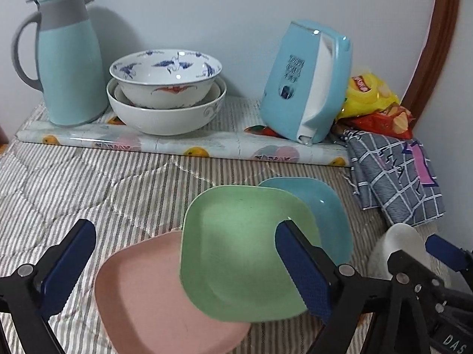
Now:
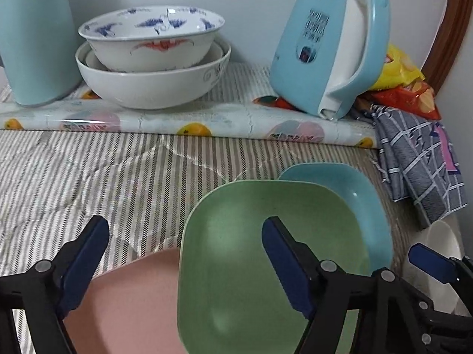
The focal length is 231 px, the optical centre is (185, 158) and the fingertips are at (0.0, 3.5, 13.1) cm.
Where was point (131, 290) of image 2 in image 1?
[145, 261]
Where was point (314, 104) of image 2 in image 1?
[293, 132]
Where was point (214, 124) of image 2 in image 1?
[211, 148]
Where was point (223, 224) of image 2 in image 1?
[213, 215]
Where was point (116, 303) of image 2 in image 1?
[133, 271]
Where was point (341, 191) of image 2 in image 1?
[308, 198]
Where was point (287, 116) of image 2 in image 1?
[269, 142]
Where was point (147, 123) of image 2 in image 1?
[161, 146]
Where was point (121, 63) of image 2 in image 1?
[142, 100]
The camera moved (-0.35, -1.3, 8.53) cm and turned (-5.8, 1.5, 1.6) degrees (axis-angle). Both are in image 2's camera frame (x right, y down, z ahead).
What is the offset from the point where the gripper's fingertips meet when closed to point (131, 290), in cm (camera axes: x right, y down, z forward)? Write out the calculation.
In image 1: (145, 261)
Lens distortion: too large to triangulate
Depth by eye ≈ 15.4 cm
Right of the camera ≈ -4.2 cm
Down from the camera ≈ 10.2 cm
From the fingertips = (right, down, depth) - fingertips = (-4.2, 10.2, 15.4) - (0.0, 3.5, 13.1) = (-4.2, 6.7, 2.3) cm
Between the fingers? no
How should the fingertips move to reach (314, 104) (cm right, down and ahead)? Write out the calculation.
In image 1: (293, 132)
Lens distortion: too large to triangulate
Depth by eye ≈ 27.4 cm
Right of the camera ≈ 17.6 cm
Down from the camera ≈ -7.3 cm
From the fingertips = (right, down, depth) - fingertips = (17.6, -7.3, 27.4) - (0.0, 3.5, 13.1) = (17.6, -10.8, 14.3) cm
Between the fingers? no
